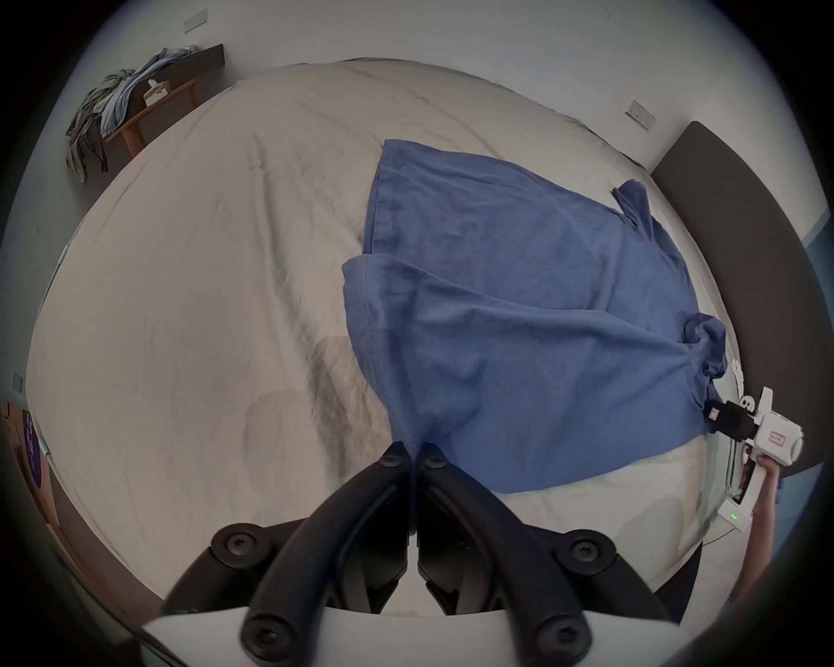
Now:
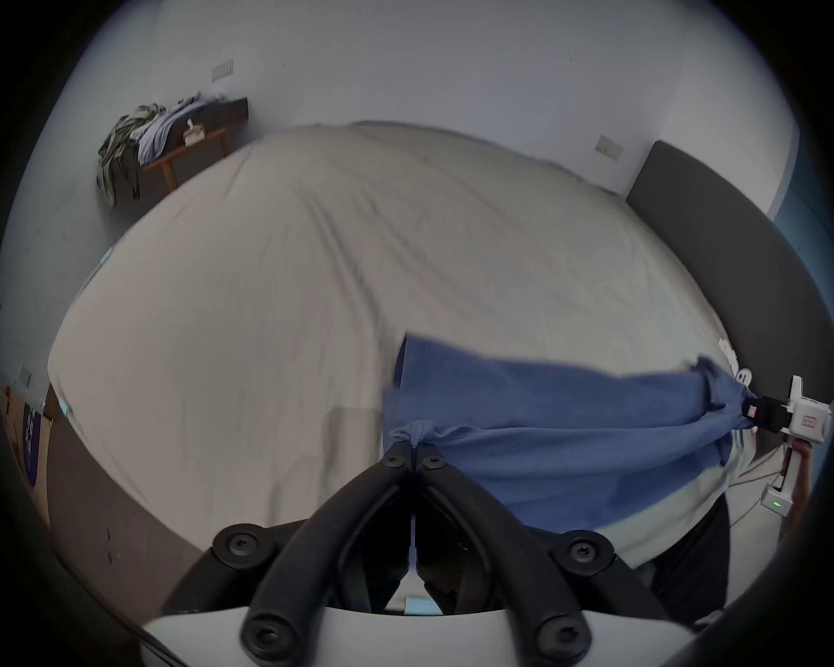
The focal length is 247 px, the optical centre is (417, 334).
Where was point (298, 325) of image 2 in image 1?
[210, 375]
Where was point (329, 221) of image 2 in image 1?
[270, 188]
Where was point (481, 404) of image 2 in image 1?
hidden
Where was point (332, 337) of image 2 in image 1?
[250, 400]
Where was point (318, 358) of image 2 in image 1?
[235, 433]
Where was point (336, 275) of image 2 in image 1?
[261, 285]
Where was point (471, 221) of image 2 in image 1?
[479, 185]
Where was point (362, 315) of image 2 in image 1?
[291, 364]
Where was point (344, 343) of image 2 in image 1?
[266, 413]
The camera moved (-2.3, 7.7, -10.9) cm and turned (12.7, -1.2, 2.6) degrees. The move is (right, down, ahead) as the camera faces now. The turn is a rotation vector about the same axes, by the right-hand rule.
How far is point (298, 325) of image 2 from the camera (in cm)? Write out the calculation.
Match in image 1: (210, 375)
Lens distortion: too large to triangulate
Depth ~ 23.9 cm
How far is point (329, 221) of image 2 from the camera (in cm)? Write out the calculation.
Match in image 1: (270, 188)
Lens distortion: too large to triangulate
Depth ~ 34.9 cm
